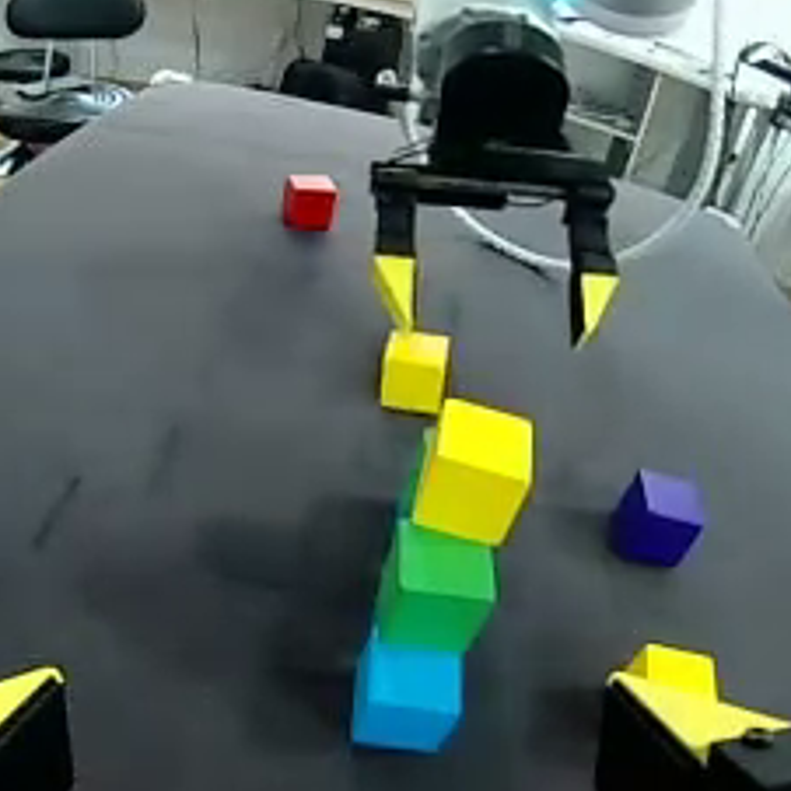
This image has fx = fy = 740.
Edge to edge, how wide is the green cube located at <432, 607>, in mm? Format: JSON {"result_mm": 35}
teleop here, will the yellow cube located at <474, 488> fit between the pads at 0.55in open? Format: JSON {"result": false}
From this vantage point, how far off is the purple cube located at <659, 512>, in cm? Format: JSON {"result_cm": 30.5}
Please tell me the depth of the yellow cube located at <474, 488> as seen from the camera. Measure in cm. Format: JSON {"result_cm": 21.9}
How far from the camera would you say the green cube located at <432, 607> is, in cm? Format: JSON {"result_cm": 21.8}
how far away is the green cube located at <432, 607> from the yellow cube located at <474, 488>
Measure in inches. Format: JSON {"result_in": 1.5}
